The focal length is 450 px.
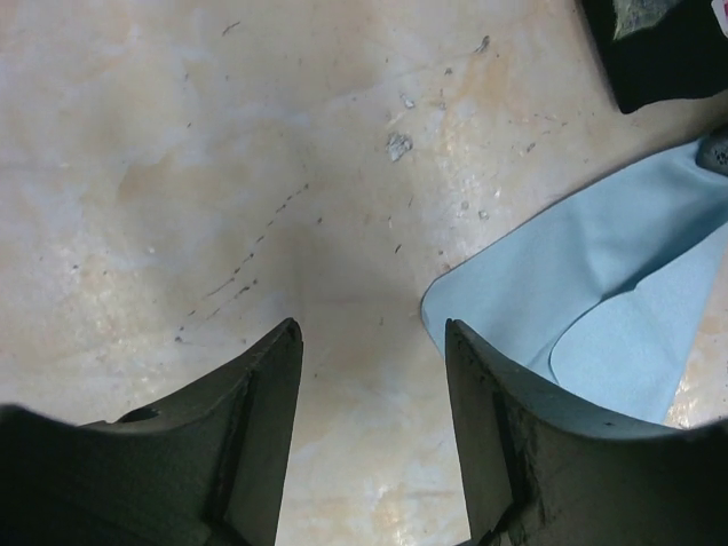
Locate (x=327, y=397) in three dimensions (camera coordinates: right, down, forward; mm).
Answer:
(-13, 46, 163)

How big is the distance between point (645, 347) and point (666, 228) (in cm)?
4.9

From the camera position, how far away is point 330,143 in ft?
0.47

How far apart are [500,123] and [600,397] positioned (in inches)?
4.68

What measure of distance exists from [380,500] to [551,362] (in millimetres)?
87

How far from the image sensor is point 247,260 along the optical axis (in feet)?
0.49

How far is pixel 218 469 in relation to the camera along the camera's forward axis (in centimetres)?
7.3

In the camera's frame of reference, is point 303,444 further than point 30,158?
Yes

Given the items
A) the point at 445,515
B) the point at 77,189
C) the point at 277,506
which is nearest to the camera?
the point at 277,506

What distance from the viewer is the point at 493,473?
89 millimetres

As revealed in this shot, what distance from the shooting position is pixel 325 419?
0.542 ft

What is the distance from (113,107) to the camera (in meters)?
0.13

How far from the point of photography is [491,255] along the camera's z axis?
6.35 inches

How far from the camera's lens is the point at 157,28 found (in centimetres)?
13.0

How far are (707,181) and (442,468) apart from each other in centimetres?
15.1

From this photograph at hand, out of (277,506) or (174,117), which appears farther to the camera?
(174,117)

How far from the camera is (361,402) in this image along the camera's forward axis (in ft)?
0.55

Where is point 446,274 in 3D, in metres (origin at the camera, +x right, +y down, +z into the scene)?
(0.030, 0.000, 0.160)

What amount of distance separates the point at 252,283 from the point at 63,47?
3.39 inches

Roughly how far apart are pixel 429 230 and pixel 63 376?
131 millimetres

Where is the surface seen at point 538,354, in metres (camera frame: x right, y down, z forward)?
(0.068, 0.032, 0.172)

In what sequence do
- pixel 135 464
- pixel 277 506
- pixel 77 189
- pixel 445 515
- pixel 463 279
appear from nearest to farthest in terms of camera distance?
pixel 135 464 → pixel 277 506 → pixel 77 189 → pixel 463 279 → pixel 445 515

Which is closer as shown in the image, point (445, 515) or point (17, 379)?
point (17, 379)
